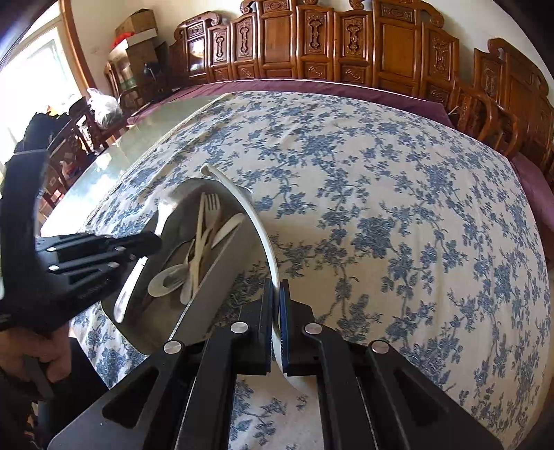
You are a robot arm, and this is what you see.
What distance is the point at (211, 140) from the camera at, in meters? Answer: 0.433 m
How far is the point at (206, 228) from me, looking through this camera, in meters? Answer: 0.263 m
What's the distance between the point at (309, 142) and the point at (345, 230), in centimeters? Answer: 20.6 cm
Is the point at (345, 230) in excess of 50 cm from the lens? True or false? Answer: false
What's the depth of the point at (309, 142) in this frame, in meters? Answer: 0.372 m
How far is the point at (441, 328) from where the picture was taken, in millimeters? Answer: 164 mm
